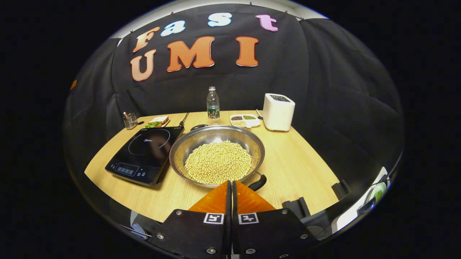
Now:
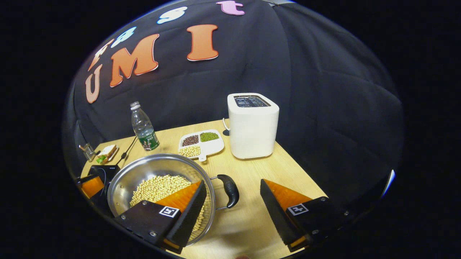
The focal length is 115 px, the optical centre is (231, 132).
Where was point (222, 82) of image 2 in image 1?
[258, 84]
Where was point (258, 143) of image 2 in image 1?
[282, 122]
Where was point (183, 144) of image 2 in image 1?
[232, 119]
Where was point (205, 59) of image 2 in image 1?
[248, 66]
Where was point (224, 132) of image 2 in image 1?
[258, 117]
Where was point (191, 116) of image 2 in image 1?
[232, 105]
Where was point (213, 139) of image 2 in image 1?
[252, 119]
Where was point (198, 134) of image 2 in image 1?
[241, 116]
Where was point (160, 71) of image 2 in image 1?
[215, 68]
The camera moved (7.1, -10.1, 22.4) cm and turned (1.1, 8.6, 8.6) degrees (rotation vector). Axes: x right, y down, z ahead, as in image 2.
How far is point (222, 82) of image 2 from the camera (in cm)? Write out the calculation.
Same point in image 1: (258, 84)
Lens distortion: too large to triangulate
Depth by eye ≈ 53.3 cm
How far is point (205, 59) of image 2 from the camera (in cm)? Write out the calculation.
Same point in image 1: (248, 66)
Lens distortion: too large to triangulate
Depth by eye ≈ 44.6 cm
